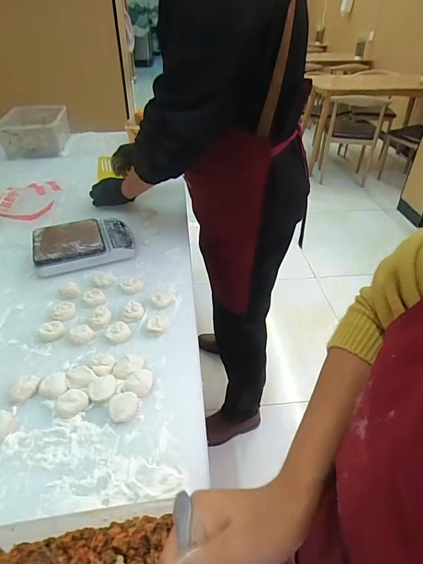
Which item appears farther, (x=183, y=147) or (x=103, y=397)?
(x=183, y=147)

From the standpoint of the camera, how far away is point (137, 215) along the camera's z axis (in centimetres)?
97.2

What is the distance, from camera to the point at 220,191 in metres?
0.892

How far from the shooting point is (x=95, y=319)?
664mm

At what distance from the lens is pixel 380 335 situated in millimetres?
346

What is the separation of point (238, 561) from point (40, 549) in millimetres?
209

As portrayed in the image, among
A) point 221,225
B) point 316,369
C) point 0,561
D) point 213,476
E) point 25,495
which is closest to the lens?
point 0,561

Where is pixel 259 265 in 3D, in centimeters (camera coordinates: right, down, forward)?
(13.6, -4.6, 102.3)

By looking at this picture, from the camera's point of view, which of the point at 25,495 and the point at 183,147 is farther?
the point at 183,147

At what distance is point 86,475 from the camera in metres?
0.459

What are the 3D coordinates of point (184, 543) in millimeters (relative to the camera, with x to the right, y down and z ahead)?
(-19, 180, 250)

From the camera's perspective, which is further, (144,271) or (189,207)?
(189,207)

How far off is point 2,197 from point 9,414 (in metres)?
0.727

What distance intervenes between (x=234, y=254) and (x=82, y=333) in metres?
0.582

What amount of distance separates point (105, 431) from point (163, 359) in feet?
0.471

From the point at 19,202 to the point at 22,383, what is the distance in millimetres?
675

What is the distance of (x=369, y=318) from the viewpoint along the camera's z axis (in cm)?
35.7

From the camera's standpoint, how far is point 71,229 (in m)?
0.869

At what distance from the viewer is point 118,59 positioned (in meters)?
1.546

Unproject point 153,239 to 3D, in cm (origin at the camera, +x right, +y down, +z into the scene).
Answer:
(-14.2, -10.5, 89.7)

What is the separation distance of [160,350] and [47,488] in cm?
24.8

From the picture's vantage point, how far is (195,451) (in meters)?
0.485

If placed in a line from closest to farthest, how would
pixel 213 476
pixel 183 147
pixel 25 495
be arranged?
1. pixel 25 495
2. pixel 183 147
3. pixel 213 476
